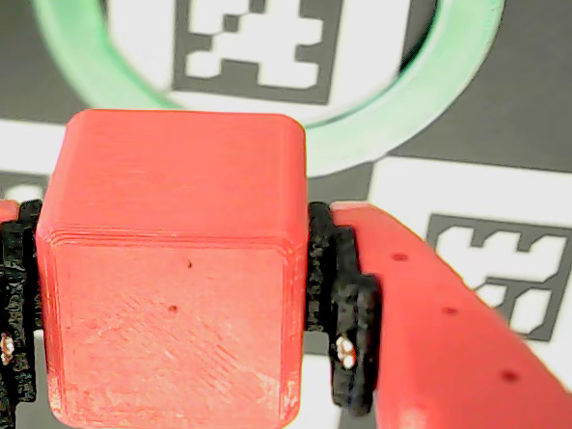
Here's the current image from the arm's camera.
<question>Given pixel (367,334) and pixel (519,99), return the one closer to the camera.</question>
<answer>pixel (367,334)</answer>
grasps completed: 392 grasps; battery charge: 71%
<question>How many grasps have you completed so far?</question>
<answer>I have completed 392 grasps so far.</answer>
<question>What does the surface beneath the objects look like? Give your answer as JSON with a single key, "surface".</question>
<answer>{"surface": "black and white checkered board with square marker patterns"}</answer>
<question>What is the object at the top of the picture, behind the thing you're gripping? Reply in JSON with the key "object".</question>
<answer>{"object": "green ring"}</answer>
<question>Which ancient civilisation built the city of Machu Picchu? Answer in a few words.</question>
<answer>The Inca civilisation</answer>
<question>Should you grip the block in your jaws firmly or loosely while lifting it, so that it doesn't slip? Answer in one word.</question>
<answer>Firmly</answer>
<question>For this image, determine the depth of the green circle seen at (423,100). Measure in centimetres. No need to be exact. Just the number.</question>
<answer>27</answer>
